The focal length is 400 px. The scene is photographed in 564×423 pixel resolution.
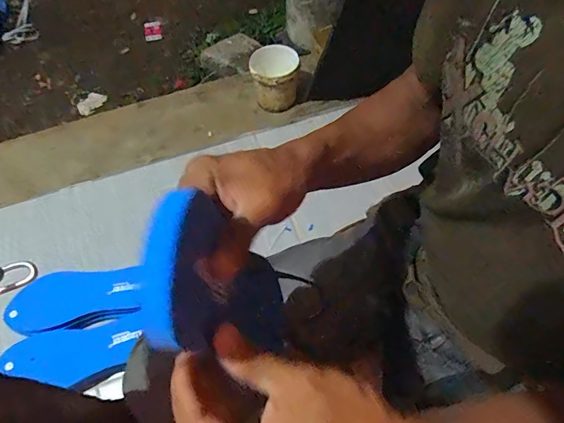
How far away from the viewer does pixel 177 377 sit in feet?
0.665

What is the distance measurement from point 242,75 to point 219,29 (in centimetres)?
45.0

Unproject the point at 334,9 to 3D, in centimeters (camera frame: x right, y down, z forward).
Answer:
(15.4, -59.9, 117.5)

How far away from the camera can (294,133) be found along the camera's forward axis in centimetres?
88.4

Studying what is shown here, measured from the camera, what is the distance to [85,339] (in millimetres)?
632

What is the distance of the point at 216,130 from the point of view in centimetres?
104.9

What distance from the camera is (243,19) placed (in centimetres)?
151.3

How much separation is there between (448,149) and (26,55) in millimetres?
1599

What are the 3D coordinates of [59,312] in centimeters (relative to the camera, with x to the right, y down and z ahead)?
(-36.6, 16.7, 65.1)

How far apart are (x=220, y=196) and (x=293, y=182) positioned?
1.80 inches

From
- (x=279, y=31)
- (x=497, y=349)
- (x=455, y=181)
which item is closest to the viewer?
(x=497, y=349)

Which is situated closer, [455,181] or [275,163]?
[275,163]

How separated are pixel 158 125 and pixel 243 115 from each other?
227 millimetres

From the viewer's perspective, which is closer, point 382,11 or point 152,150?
point 382,11

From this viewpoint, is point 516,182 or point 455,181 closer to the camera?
point 516,182

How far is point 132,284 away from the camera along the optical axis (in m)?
0.675

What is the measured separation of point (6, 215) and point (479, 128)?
0.840 metres

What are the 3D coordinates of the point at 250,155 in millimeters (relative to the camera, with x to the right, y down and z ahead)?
(-20, -35, 247)

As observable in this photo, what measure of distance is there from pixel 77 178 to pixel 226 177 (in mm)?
920

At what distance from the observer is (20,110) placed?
4.696ft

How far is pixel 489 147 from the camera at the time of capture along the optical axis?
0.884 feet

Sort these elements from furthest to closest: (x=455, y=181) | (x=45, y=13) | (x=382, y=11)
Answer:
1. (x=45, y=13)
2. (x=382, y=11)
3. (x=455, y=181)

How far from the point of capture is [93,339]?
63.3 centimetres
